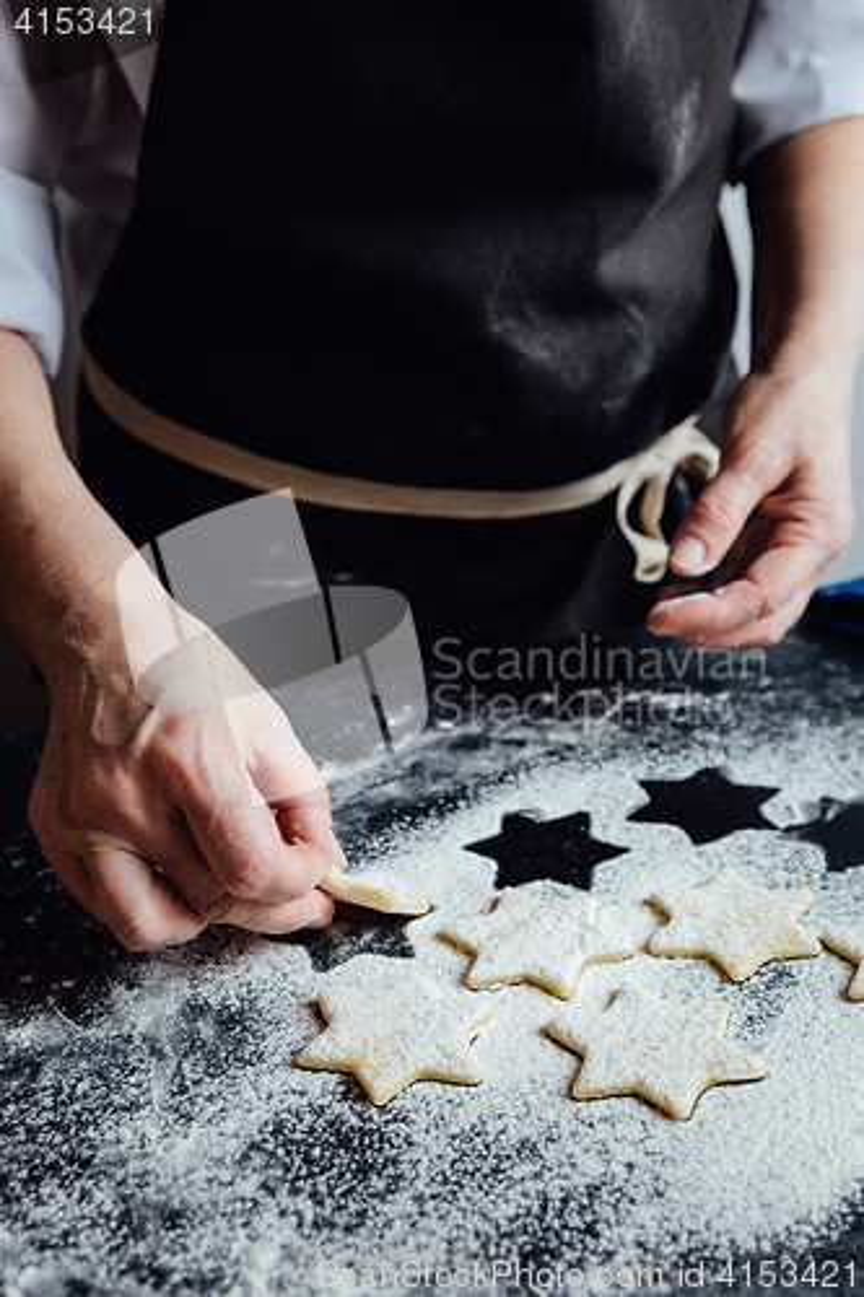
Camera-to-star-shaped cookie dough @ [652, 1051] range? A rough figure will do. Use a full sentence.

From the look of it, the star-shaped cookie dough @ [652, 1051] is 54 cm from the camera.

Camera-to-apron knot @ [655, 491] range? A rough figure will do. Use a full sentence.

From the look of it, the apron knot @ [655, 491] is 79 cm from the camera.

Camera-to-apron tie string @ [432, 499] range? A rough figure will do. Use a full sentence.

From the look of it, the apron tie string @ [432, 499] is 76 cm from the camera.

Does a 7 cm opening suffice to grasp the apron knot @ [655, 491] across its width?

yep

